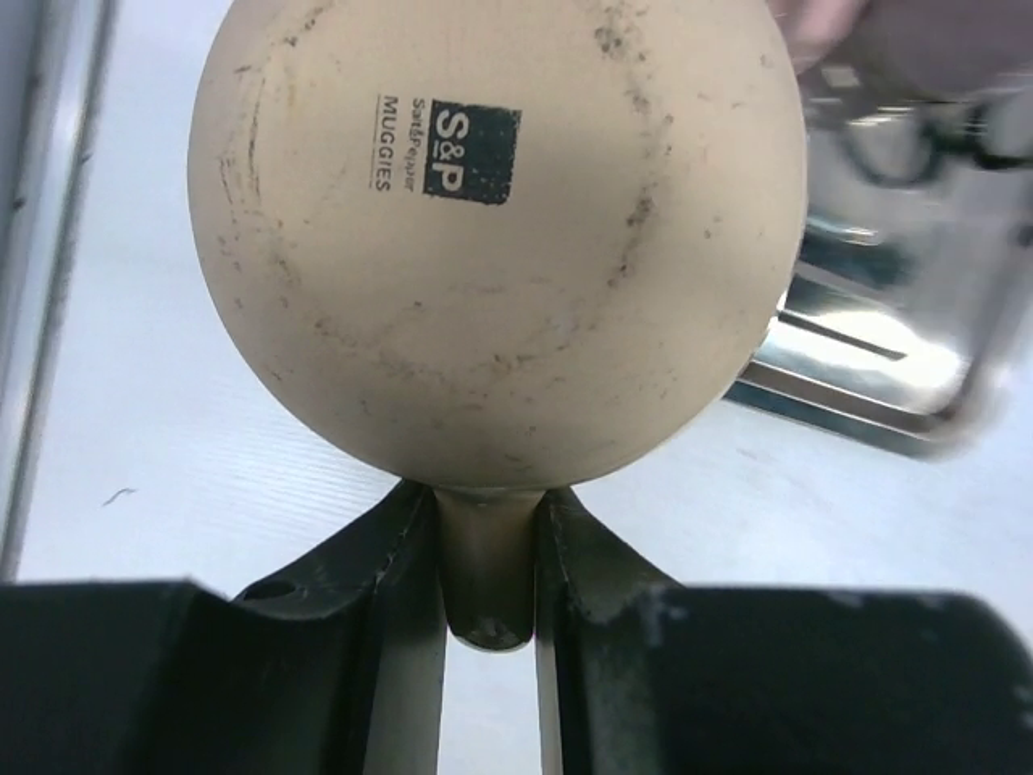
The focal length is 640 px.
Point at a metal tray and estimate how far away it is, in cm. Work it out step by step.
Location: (888, 351)
Endpoints: (852, 437), (955, 109)
Size in pixels = sqrt((955 - 852)**2 + (437 - 109)**2) = 344 px
Real size ~ 15.0 cm
Distance from the camera = focal length * real size / size in pixels = 640 * 15.0 / 344 = 27.9 cm
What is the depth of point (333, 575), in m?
0.08
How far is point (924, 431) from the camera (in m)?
0.30
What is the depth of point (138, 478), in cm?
25.9
